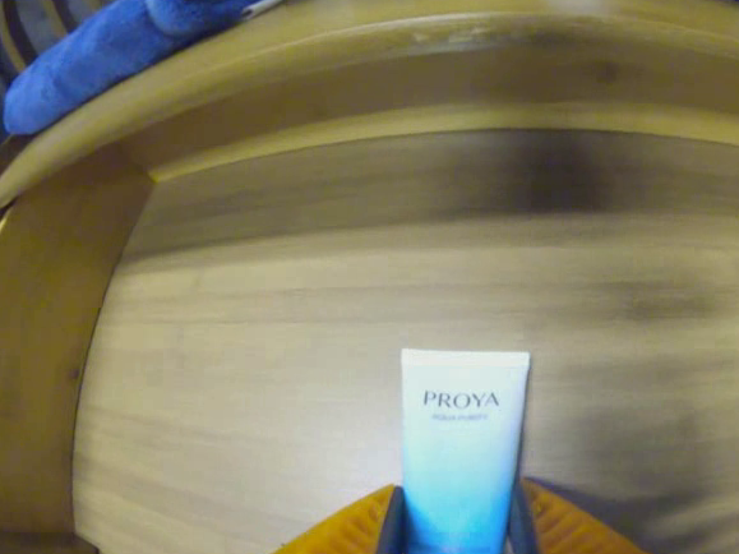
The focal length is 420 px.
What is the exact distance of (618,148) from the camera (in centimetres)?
21.1

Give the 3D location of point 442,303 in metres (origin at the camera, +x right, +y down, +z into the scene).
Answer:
(0.033, 0.014, 0.189)

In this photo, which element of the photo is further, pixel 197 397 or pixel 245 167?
pixel 245 167

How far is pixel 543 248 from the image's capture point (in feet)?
0.622

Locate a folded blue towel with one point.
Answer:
(143, 31)

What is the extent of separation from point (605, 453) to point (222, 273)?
0.223m

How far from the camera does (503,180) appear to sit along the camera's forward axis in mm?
218

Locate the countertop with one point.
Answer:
(525, 12)

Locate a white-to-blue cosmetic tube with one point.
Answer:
[462,458]

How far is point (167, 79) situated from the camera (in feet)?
0.493

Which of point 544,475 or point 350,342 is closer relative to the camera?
point 544,475

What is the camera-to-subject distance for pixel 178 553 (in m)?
0.155

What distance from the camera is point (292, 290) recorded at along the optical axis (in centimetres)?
21.6

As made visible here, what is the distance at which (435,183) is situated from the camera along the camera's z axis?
230 mm

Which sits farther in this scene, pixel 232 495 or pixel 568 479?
pixel 232 495

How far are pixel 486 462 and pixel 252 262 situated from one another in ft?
0.571

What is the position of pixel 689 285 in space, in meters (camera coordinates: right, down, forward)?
(0.150, -0.001, 0.157)

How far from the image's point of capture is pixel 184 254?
0.838 feet

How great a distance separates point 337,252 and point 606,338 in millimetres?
142

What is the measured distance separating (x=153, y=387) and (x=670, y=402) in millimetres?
263
